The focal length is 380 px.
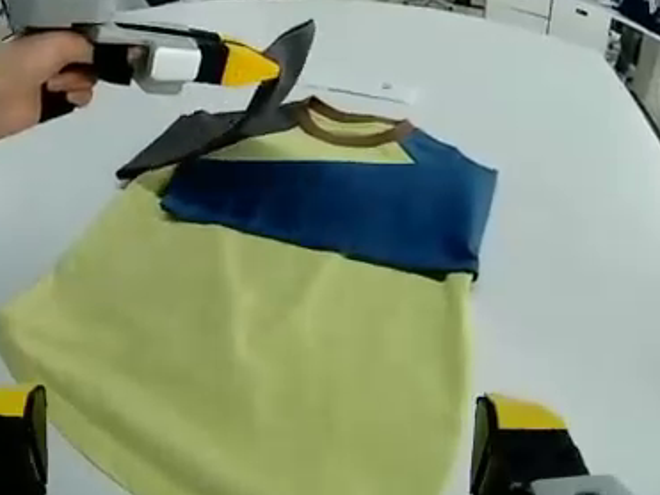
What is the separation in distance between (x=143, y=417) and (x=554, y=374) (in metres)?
0.281

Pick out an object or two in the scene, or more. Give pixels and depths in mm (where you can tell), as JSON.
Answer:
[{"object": "white tabletop", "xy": [593, 175]}, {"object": "T-shirt", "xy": [273, 317], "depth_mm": 259}]

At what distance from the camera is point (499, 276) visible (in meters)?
0.282

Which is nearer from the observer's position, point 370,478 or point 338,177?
point 370,478

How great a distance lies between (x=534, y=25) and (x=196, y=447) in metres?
2.356

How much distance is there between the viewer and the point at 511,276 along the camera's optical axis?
0.282 m

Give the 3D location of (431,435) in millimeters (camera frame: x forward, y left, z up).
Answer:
(203, -66, -113)

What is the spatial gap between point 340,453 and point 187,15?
115.9cm

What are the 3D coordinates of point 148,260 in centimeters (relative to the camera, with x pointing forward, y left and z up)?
(28.9, 15.2, -1.3)

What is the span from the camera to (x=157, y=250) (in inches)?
11.70

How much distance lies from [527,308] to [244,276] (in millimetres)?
223

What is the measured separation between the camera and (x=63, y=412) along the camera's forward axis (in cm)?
19.6

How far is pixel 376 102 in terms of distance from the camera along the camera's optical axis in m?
0.470

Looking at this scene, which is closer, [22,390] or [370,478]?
[22,390]

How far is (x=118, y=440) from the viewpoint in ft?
0.623

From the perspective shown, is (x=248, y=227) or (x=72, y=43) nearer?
(x=72, y=43)

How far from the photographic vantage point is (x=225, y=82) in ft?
0.697

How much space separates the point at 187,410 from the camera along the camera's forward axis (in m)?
0.209
